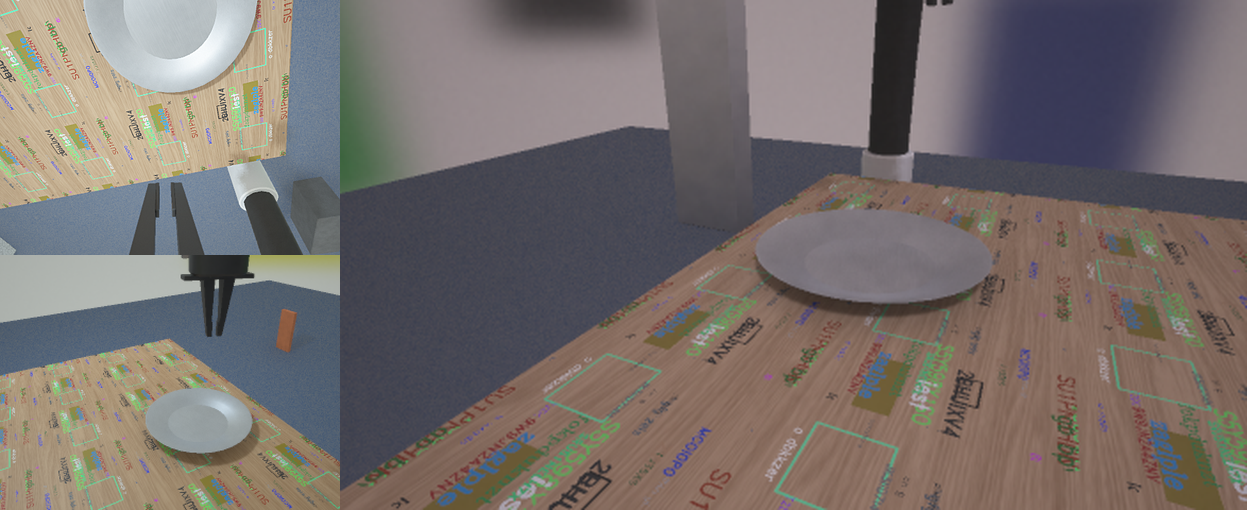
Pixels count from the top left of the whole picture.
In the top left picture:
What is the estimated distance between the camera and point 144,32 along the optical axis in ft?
1.01

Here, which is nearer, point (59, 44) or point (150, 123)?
point (59, 44)

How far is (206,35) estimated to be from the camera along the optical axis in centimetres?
31.0

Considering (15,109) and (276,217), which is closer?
(15,109)

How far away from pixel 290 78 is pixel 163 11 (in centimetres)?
123.1

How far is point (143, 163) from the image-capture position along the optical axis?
17.84 inches

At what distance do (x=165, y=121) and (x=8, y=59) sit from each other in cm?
27.4

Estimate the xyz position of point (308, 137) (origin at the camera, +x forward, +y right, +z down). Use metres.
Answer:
(1.505, 0.999, 0.074)

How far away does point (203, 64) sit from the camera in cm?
32.5

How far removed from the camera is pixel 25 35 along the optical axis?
12.37 inches

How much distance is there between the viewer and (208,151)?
43.6cm

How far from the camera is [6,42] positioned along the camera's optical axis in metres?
0.32

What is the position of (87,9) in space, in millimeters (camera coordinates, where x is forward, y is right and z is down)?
(277, -109, -157)

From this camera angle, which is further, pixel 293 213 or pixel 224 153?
pixel 293 213

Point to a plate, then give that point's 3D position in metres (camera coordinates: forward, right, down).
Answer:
(170, 38), at (0.313, 0.000, -0.133)

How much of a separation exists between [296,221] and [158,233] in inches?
51.50

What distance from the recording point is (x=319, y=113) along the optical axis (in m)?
1.40

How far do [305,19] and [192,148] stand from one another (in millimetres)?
1116
